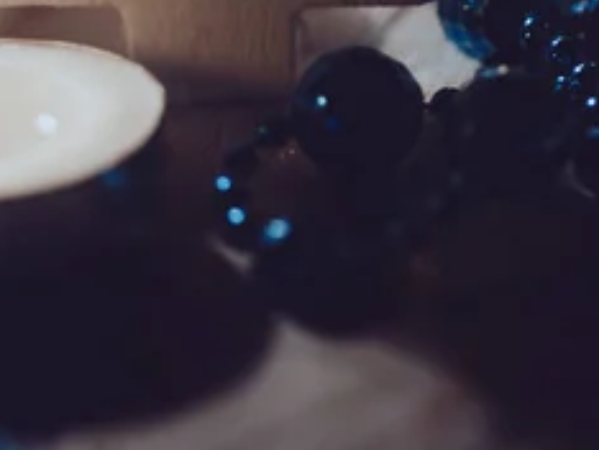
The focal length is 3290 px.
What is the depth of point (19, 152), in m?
0.332
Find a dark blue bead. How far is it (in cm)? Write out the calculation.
Location: (357, 111)
Opposite edges: (293, 113), (423, 106)
Size in pixels = sqrt((423 - 293)**2 + (113 - 106)**2) = 130 px
True size ~ 1.3 cm
Depth = focal length * true size / size in pixels = 3290 * 1.3 / 130 = 32.9 cm
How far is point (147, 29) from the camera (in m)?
0.358
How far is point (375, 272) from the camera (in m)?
0.329
